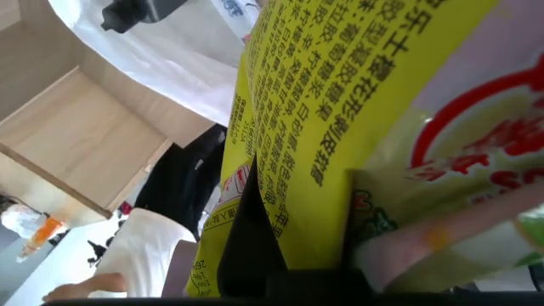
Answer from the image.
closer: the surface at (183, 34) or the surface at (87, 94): the surface at (183, 34)
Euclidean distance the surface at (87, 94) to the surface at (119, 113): 84 mm
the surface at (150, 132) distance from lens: 787 mm
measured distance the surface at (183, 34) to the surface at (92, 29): 133 mm
